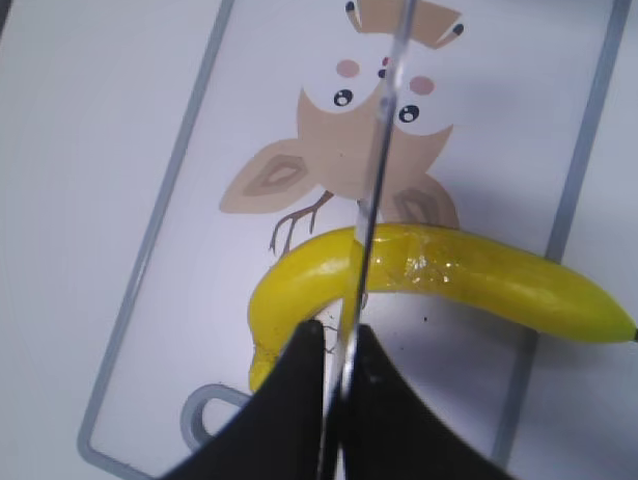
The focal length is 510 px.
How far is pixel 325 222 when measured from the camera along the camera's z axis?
28.0 cm

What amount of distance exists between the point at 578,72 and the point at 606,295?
0.375 ft

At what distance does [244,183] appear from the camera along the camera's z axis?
11.45 inches

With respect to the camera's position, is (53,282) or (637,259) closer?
(637,259)

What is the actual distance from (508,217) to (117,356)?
0.233 m

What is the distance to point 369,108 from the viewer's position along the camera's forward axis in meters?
0.278

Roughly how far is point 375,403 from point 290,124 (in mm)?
224

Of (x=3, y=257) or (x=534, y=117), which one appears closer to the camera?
(x=534, y=117)

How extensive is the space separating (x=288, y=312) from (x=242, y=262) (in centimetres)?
5.2

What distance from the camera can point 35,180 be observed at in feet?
1.059

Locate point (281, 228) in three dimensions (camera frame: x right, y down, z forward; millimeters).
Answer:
(-21, -7, 285)

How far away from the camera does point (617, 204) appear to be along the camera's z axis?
0.256m

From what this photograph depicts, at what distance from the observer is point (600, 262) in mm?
256

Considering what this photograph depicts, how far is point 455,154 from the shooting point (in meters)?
0.268

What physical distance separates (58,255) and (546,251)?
28.1 cm

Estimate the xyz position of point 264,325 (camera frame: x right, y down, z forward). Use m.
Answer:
(-0.028, 0.043, 0.257)

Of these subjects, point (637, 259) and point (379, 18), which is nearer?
point (637, 259)

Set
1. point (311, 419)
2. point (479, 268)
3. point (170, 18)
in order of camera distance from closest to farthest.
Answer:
point (311, 419) → point (479, 268) → point (170, 18)

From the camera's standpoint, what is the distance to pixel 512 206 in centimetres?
26.1

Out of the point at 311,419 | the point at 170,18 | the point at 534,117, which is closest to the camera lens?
the point at 311,419

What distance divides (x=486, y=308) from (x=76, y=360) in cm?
23.8

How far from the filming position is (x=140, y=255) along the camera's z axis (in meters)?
0.303

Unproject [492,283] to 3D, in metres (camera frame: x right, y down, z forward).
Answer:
(0.079, 0.020, 0.234)
